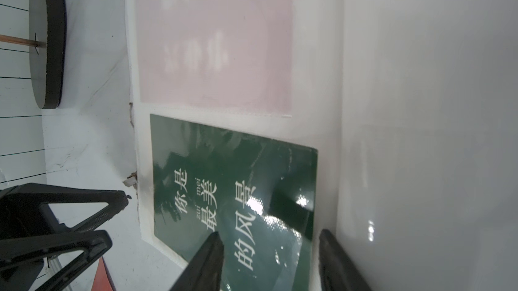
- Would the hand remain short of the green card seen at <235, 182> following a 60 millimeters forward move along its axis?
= no
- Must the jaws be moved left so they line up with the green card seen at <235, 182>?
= yes
